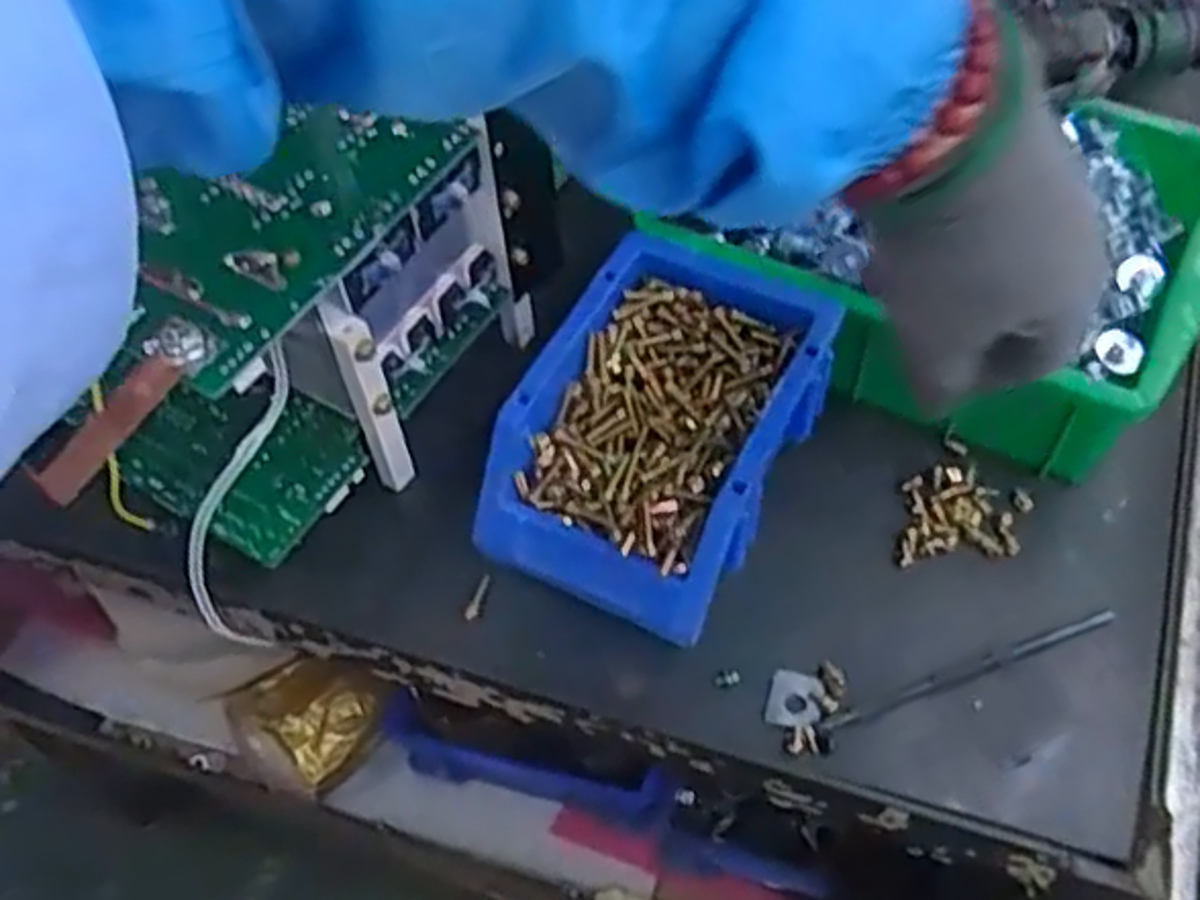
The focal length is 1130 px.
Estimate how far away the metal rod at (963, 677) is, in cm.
46.7
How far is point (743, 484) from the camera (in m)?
0.452
